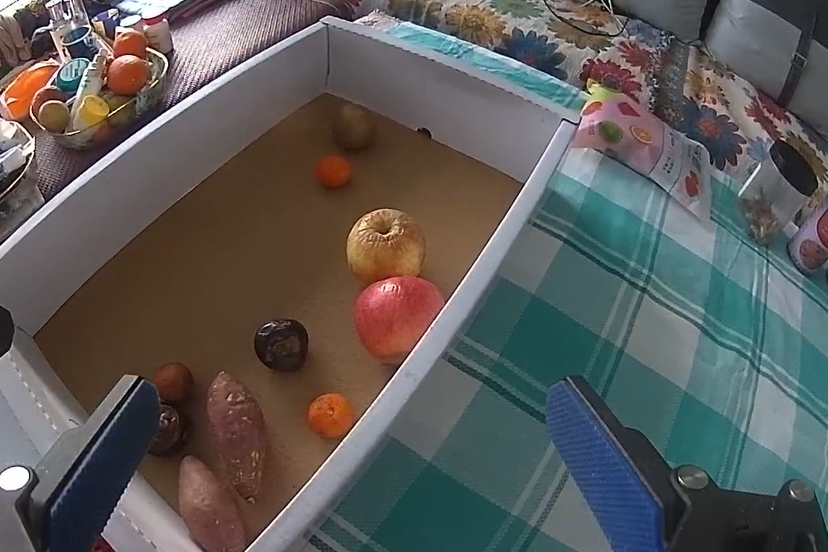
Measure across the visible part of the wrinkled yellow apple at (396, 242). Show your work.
Physical size ≈ 6.3 cm
Edge pixels: (346, 253), (424, 237)
Size in the image = √((424 - 346)² + (253 - 237)²) = 80 px
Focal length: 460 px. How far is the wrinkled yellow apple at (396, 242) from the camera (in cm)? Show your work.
Distance = focal length · physical size / size in the image = 460 · 6.3 / 80 = 36.2 cm
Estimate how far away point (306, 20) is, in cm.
86.7
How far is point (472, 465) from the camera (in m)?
0.301
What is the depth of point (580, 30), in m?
0.879
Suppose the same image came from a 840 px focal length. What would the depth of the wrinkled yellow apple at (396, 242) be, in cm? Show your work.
Distance = focal length · physical size / size in the image = 840 · 6.3 / 80 = 66.2 cm
